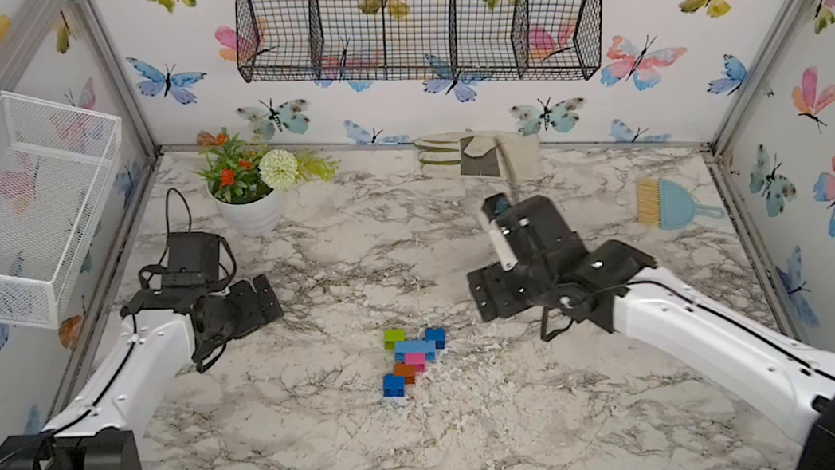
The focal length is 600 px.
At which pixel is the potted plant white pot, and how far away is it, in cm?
(247, 180), 99.3 cm
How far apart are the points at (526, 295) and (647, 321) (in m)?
0.182
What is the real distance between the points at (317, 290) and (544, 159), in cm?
53.0
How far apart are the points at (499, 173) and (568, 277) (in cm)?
61.0
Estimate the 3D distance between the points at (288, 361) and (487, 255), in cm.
38.5
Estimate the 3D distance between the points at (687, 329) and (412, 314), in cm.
53.4
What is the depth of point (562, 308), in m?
0.627
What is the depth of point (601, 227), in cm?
110.8
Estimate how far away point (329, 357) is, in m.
0.953
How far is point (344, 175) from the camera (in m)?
1.193
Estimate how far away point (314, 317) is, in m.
0.998
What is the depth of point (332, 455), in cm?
85.4
